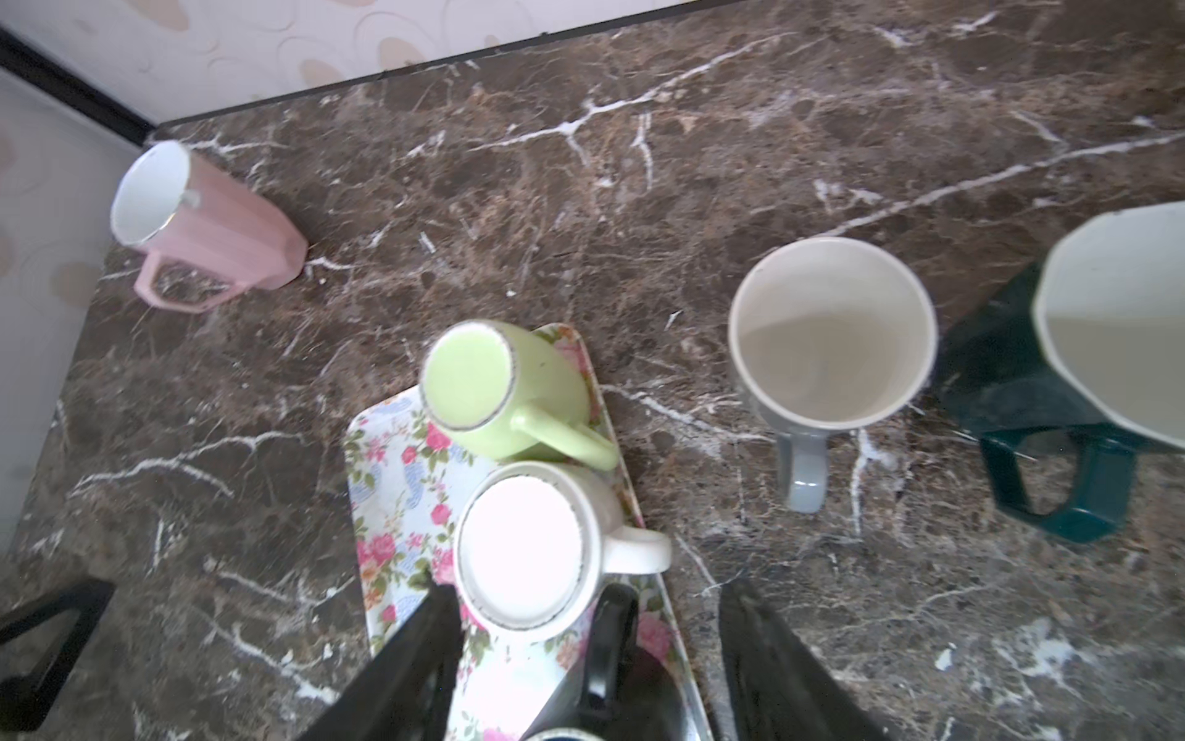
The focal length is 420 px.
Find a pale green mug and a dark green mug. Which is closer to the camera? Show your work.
Pale green mug: at (503, 394), depth ~ 20.9 cm
Dark green mug: at (1068, 356), depth ~ 14.8 cm
Compare the depths: 14.8 < 20.9
Closer: dark green mug
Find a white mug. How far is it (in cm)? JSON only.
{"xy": [545, 533], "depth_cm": 21.0}
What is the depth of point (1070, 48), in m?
0.274
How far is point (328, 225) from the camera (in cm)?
42.3
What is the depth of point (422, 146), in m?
0.412
